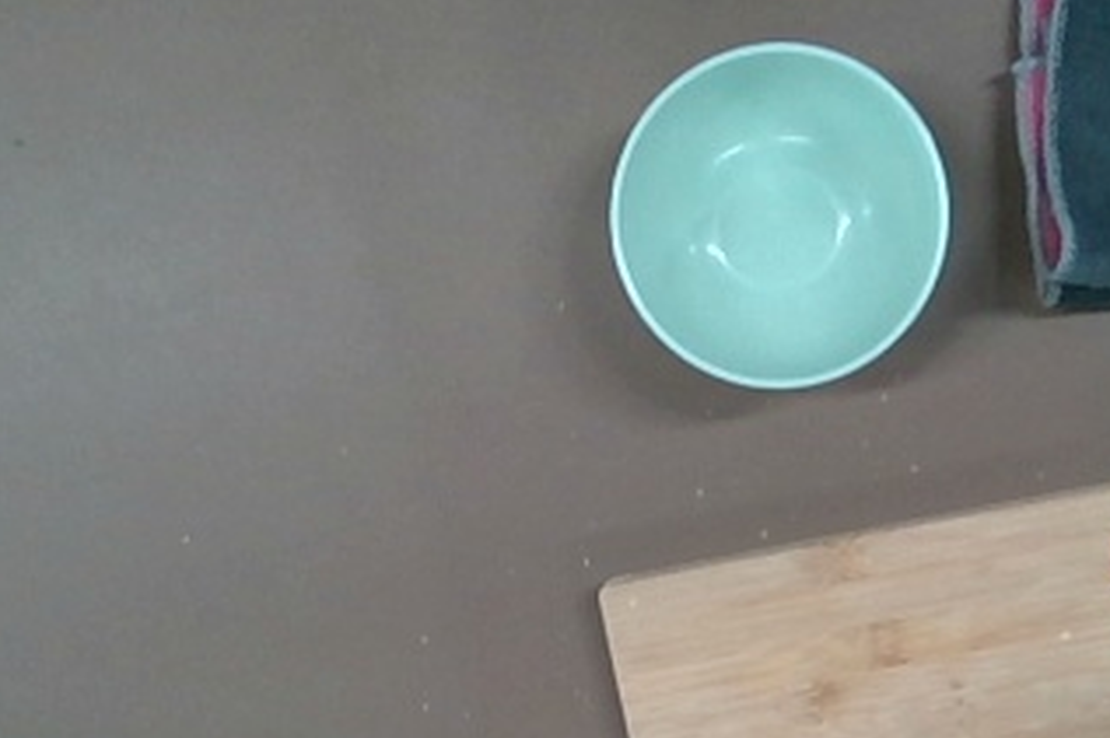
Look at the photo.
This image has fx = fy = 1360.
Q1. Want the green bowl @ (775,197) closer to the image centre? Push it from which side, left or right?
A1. right

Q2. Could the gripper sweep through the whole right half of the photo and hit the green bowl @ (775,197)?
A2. yes

